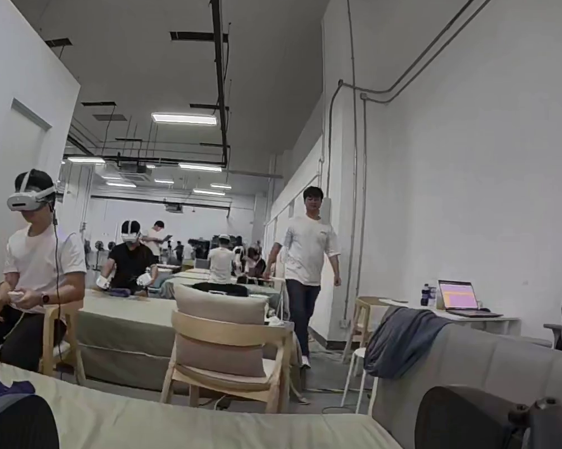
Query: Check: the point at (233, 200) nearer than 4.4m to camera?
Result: no
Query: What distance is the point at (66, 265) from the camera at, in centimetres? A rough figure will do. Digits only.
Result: 121
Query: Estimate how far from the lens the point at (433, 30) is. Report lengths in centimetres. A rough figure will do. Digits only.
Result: 279
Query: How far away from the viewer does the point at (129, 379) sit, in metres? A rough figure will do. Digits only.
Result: 1.78
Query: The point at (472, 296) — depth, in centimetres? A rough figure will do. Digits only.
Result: 187
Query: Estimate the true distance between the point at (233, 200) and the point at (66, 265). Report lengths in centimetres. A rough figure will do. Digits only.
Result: 679
